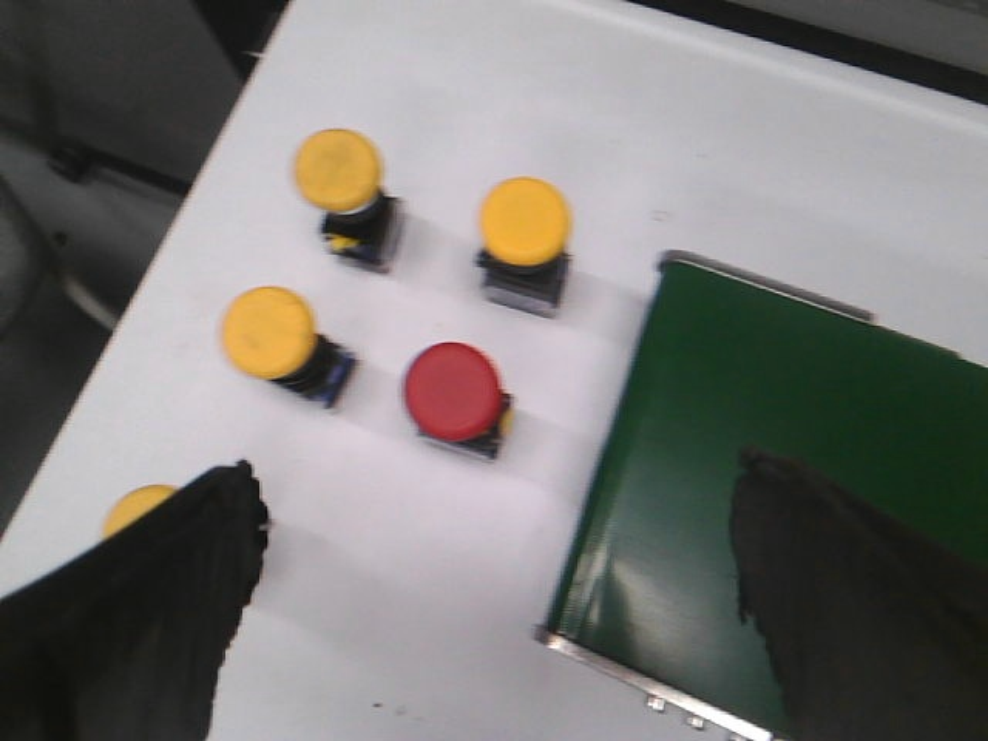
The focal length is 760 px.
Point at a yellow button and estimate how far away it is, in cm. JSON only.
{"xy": [522, 215], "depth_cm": 30.3}
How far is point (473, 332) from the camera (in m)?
0.368
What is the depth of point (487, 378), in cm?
28.4
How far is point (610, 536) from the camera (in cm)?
27.1
